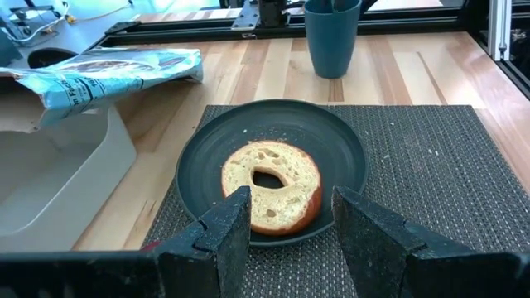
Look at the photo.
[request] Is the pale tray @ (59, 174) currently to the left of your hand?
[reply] Yes.
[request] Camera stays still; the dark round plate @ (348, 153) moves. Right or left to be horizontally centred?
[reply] left
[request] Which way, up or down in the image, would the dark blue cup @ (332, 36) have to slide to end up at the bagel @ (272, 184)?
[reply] down
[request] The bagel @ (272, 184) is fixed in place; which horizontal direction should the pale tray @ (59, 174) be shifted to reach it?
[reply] right
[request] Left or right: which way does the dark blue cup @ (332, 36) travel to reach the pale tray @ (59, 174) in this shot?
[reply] left
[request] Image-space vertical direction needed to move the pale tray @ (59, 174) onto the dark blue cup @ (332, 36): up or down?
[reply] up
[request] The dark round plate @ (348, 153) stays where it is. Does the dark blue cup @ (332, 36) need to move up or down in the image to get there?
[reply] down
